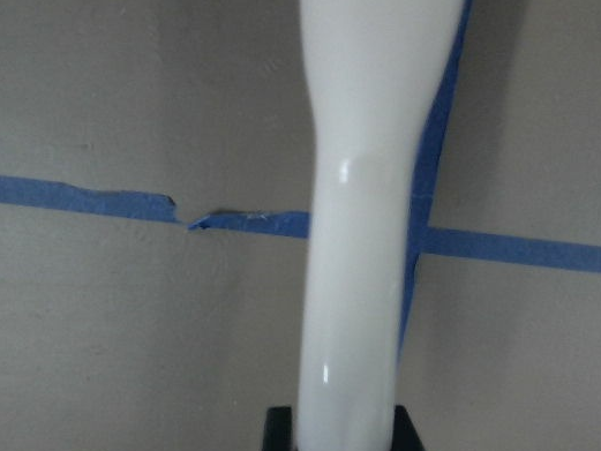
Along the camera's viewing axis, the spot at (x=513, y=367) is 0.20 m out.
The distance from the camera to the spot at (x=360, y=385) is 0.13 m.
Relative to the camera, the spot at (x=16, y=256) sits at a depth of 0.19 m.
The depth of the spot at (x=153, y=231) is 0.19 m.
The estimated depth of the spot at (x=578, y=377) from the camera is 0.21 m.
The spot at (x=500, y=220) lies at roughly 0.19 m from the camera.
